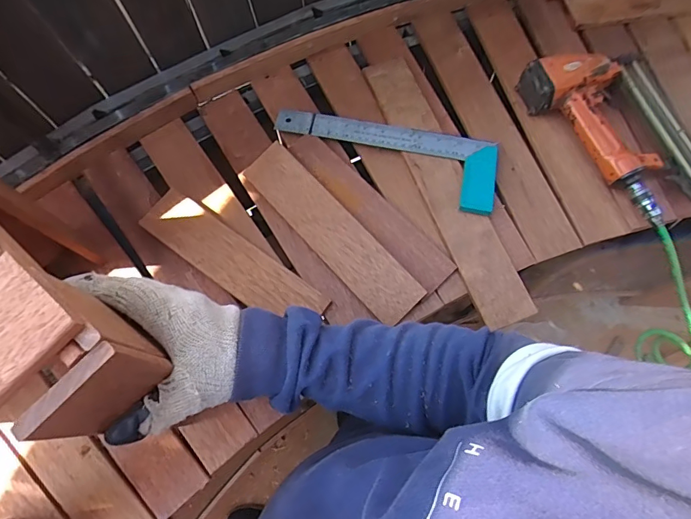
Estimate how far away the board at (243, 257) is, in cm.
53.8
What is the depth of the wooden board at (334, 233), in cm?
55.1
